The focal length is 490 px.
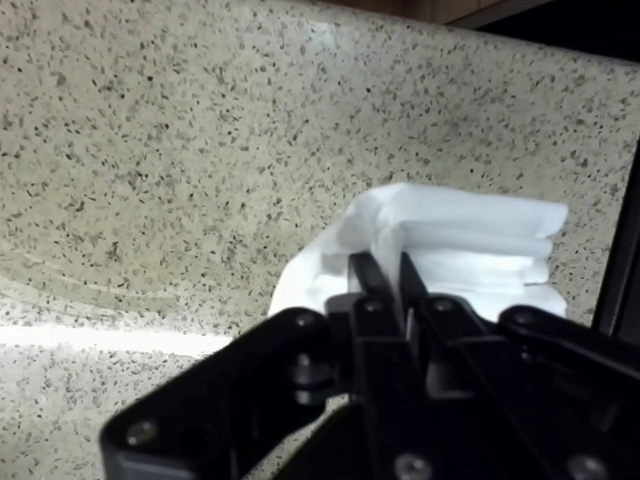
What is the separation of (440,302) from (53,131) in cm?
22.6

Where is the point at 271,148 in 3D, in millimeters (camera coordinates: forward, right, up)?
(285, -29, 54)

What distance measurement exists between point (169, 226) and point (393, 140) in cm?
14.4

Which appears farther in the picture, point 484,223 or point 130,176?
point 130,176

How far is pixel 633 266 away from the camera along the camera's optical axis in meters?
0.342

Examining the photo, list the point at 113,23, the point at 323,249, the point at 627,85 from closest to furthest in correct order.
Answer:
the point at 323,249 → the point at 113,23 → the point at 627,85

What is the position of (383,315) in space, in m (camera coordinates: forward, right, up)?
(0.127, 0.016, -0.020)

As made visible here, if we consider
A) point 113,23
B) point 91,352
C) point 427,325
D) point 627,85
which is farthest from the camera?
point 627,85

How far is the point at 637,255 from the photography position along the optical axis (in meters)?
0.340

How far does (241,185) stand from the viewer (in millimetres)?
285

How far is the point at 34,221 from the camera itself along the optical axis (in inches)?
10.36

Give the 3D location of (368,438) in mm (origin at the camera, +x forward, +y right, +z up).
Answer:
(76, 7, -31)

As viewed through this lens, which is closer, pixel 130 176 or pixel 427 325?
pixel 427 325

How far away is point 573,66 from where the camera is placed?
1.042 feet

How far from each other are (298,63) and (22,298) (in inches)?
8.12

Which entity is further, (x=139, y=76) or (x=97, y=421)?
(x=97, y=421)

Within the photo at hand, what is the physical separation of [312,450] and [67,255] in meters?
0.236

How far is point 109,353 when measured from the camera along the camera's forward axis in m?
0.288

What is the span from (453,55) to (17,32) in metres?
0.241

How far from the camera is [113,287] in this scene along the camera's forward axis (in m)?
0.280

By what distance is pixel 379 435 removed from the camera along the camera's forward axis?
7.5 cm

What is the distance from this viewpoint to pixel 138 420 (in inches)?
3.40

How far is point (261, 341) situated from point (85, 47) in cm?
21.7
